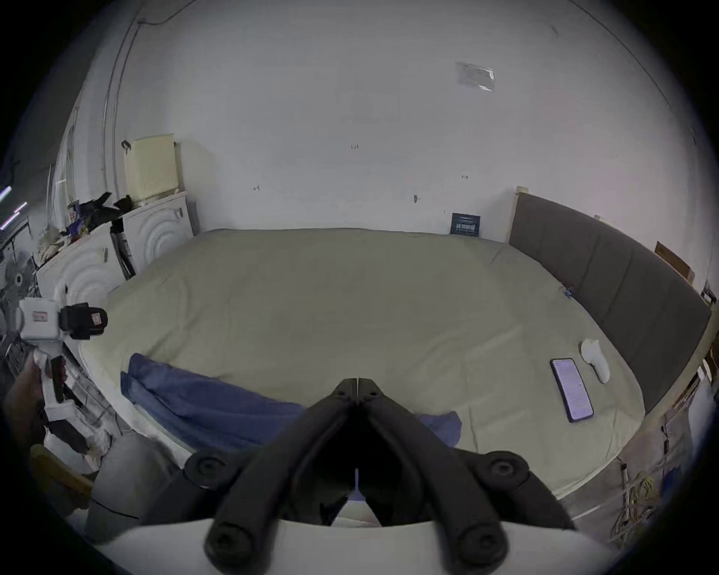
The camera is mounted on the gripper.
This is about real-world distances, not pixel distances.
Length of the straight line joining the point at column 477, row 365 and the point at column 504, row 161? 45.6 in
I want the one farther from the camera, the point at column 477, row 365 or the point at column 396, row 280. The point at column 396, row 280
How far back from the lens is the point at column 202, row 157? 42.2 in
The point at column 301, row 276 vs the point at column 504, row 161, which is nearer the lens? The point at column 301, row 276
need distance the point at column 396, row 280 to the point at column 202, row 157 63.5 in
I'd like to know which is nearer the camera: the point at column 273, row 371 or the point at column 291, row 215. The point at column 273, row 371
